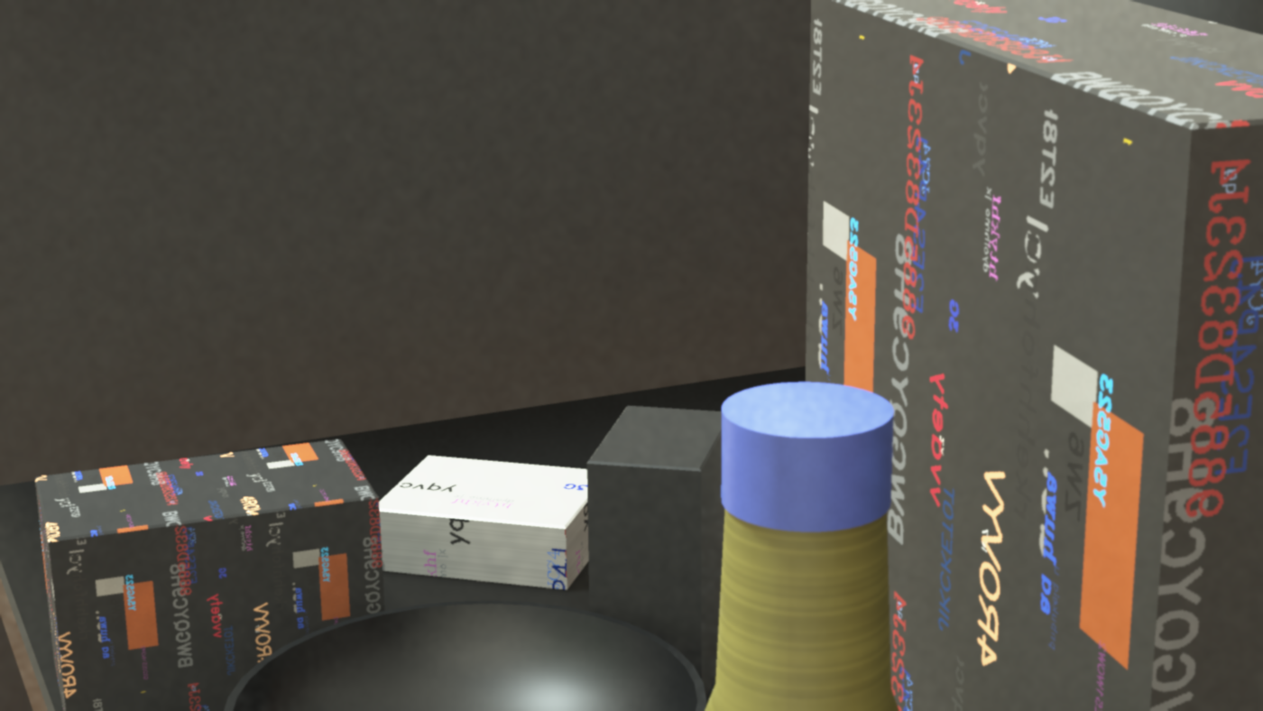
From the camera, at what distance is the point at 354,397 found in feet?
3.762

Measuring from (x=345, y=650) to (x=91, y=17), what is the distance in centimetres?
44.6

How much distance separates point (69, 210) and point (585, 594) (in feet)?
1.256

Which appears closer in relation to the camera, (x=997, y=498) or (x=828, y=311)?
(x=997, y=498)

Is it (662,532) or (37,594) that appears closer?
(662,532)

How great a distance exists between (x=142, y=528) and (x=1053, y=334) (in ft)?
1.383

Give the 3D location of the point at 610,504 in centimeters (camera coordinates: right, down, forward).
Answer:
(-0.8, 5.3, 73.0)

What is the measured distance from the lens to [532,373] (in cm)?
118.7

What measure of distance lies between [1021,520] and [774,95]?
817mm

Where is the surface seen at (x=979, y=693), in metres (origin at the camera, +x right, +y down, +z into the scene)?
(0.074, 0.072, 0.434)

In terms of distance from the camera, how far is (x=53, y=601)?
0.723 metres

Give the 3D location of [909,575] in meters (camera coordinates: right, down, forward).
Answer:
(0.064, 0.050, 0.467)

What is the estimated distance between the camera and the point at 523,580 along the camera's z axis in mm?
854

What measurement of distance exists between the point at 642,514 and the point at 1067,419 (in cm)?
35.7

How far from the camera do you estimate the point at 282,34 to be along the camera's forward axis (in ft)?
3.526

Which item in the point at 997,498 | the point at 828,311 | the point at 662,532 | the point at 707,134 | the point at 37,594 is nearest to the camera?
the point at 997,498

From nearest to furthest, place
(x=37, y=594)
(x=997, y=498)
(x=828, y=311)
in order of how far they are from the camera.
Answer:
(x=997, y=498) → (x=828, y=311) → (x=37, y=594)

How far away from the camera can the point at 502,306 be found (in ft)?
3.832

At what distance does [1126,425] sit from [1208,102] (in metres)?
0.058

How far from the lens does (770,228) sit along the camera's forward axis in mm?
1225

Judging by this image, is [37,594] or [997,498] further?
[37,594]

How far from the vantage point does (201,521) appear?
0.724m

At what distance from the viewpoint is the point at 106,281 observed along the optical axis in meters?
1.073
